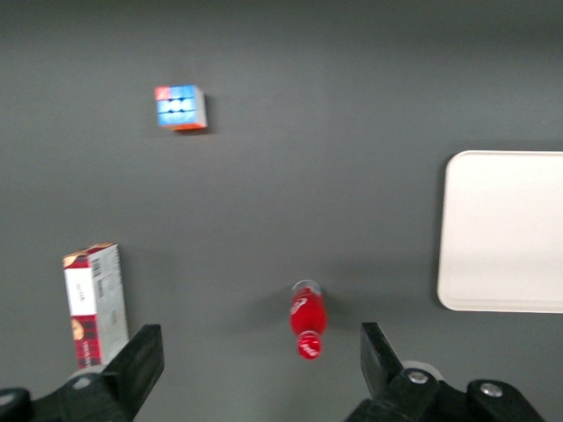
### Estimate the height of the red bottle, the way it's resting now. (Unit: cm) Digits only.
19.2

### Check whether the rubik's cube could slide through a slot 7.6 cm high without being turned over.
yes

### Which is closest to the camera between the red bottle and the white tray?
red bottle

